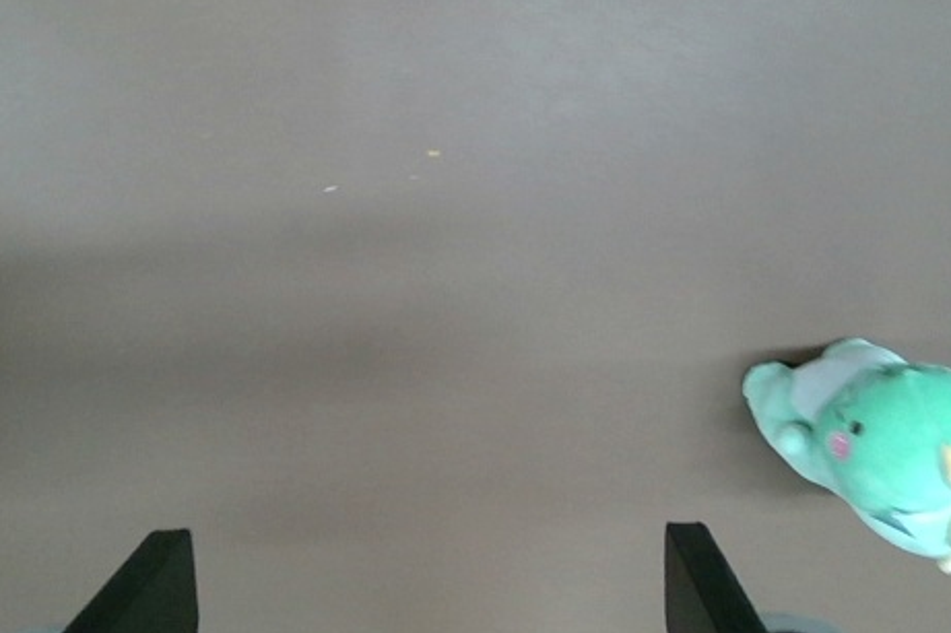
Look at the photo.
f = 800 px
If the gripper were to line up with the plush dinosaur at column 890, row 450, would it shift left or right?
Right
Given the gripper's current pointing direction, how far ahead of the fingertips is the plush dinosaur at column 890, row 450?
Approx. 26.9 centimeters
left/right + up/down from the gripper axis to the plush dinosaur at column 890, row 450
Right: 24.0 centimeters and down: 8.4 centimeters
